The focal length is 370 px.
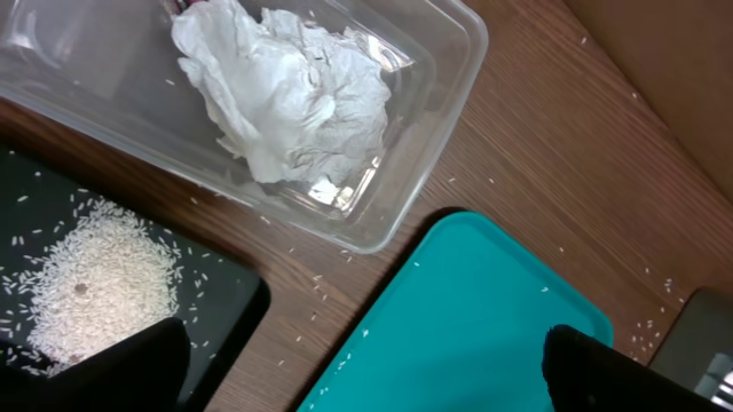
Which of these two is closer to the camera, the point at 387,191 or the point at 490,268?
the point at 387,191

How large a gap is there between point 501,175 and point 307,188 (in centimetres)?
20.7

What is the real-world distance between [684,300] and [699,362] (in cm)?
8.1

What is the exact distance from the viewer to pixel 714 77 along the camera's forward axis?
352mm

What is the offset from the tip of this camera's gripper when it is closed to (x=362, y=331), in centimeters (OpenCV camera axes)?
(-0.5, 9.4, 28.6)

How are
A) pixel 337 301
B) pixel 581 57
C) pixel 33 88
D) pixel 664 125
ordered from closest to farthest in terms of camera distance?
pixel 33 88
pixel 337 301
pixel 581 57
pixel 664 125

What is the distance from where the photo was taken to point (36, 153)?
0.289 m

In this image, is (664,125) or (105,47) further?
(664,125)

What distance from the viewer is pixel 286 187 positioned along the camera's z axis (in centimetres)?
33.5

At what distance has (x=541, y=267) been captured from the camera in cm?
41.6

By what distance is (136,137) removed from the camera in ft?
0.989

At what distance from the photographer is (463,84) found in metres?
0.260

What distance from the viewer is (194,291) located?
333mm

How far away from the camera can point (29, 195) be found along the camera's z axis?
28.9 centimetres

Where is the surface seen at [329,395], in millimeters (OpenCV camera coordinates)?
(-40, 196, 385)

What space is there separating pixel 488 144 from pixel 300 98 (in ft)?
0.660

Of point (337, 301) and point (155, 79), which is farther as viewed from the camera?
point (337, 301)

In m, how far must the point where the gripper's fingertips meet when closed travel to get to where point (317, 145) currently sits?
0.243

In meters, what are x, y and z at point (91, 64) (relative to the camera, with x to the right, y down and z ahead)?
(-0.215, -0.111, 0.286)

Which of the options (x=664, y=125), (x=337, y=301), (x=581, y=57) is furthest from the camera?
(x=664, y=125)

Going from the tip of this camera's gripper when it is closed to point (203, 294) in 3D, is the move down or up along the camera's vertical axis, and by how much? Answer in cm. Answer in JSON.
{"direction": "down", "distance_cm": 4.6}

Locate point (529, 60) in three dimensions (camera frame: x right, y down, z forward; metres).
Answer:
(0.168, -0.153, 0.385)

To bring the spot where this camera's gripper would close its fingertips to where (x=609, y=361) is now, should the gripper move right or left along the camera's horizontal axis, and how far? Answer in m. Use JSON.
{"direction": "right", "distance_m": 0.048}

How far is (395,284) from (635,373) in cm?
32.0

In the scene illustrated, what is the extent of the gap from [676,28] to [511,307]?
0.314m

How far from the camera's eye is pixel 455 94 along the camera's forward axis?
263 mm

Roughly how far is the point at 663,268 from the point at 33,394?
0.615m
